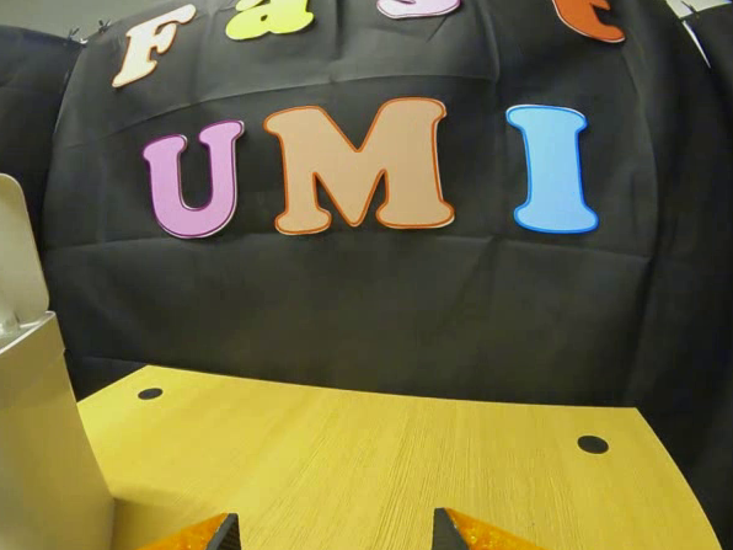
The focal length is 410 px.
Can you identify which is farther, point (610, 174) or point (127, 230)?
point (127, 230)

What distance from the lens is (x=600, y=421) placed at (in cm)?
57.9

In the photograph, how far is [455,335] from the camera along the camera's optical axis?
28.52 inches

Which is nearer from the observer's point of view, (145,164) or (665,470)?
(665,470)

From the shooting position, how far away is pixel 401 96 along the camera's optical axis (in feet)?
2.378

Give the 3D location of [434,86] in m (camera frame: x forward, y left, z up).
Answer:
(0.712, -0.137, 0.428)

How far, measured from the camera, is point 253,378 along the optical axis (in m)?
0.821

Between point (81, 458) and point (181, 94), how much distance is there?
0.917 metres

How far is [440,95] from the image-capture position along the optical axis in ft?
2.328

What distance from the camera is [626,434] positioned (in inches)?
20.73

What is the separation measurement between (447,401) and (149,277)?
735mm

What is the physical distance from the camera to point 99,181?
909mm

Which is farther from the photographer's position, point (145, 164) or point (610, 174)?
point (145, 164)

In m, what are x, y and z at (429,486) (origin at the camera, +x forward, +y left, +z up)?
(0.431, -0.086, -0.288)

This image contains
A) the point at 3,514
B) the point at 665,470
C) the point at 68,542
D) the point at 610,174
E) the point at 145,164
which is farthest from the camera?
the point at 145,164

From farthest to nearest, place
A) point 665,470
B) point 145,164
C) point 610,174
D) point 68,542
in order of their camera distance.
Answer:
point 145,164, point 610,174, point 665,470, point 68,542

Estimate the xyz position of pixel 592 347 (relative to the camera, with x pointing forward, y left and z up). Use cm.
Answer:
(66.9, -42.6, -12.4)

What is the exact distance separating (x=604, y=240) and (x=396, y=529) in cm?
63.9

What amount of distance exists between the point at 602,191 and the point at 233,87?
78.1cm

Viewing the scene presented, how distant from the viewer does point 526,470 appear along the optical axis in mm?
453

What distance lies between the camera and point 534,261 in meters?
0.686

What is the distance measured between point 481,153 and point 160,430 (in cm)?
78.2

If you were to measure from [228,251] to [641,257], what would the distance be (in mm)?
816
